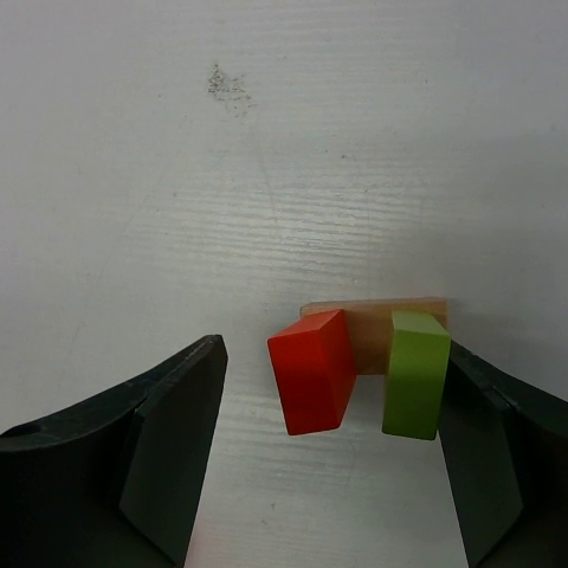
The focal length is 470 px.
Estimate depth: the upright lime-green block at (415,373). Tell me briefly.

106 mm from the camera.

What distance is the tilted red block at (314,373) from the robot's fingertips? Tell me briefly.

39 mm.

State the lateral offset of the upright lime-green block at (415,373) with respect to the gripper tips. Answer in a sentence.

It comes to 21 mm to the right.

